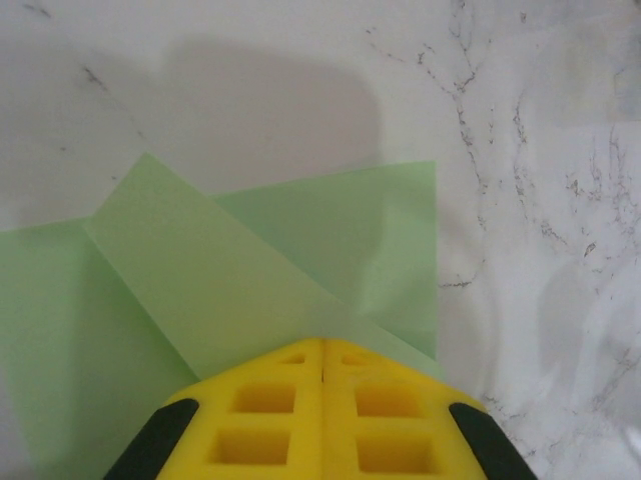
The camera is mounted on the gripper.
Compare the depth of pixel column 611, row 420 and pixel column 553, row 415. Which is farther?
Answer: pixel column 611, row 420
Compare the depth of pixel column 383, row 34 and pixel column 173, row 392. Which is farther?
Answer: pixel column 383, row 34
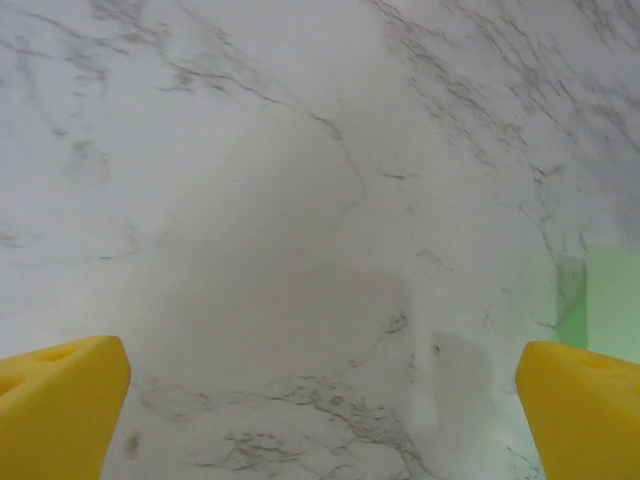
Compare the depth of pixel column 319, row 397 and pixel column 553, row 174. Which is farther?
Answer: pixel column 553, row 174
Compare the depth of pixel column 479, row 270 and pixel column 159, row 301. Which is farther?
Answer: pixel column 479, row 270
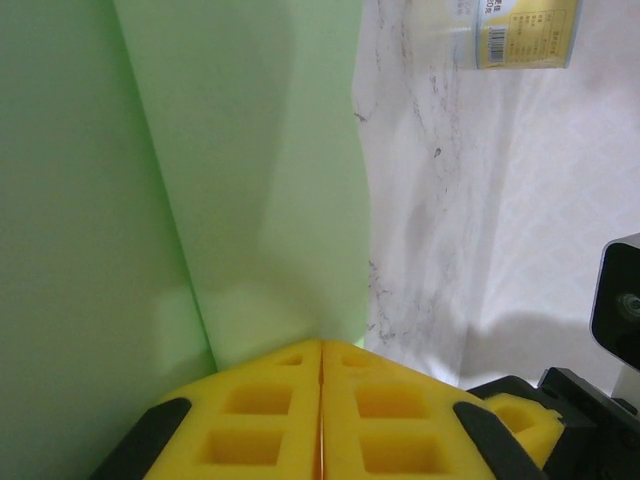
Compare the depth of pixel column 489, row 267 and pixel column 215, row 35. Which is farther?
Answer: pixel column 489, row 267
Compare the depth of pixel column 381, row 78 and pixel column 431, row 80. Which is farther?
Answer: pixel column 431, row 80
